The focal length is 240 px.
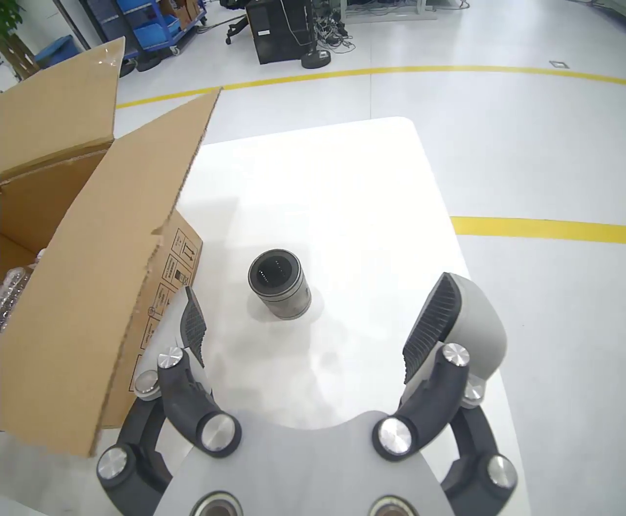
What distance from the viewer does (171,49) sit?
8.564 ft

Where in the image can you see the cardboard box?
(98, 243)

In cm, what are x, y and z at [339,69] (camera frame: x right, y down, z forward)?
(24.8, -162.3, 186.5)

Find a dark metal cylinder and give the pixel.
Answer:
(279, 290)

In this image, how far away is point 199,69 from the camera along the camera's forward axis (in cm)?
234.1

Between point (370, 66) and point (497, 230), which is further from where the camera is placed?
point (370, 66)

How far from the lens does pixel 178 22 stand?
8.583 ft

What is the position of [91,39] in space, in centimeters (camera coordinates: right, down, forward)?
(-253.8, -265.8, 237.1)

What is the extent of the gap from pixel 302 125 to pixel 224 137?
56.7 centimetres

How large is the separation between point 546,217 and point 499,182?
252mm

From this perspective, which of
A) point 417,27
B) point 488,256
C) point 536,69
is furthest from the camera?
point 417,27

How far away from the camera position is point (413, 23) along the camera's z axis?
84.76 inches

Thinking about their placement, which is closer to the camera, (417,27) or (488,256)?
(488,256)

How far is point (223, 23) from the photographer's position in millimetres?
3039

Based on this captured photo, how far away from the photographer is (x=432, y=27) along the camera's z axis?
2050mm

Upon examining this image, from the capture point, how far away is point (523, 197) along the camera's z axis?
1.05 metres

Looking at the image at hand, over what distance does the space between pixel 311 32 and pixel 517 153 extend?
6.304ft

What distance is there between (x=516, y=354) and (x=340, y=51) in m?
2.63

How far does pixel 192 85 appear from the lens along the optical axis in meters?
2.17
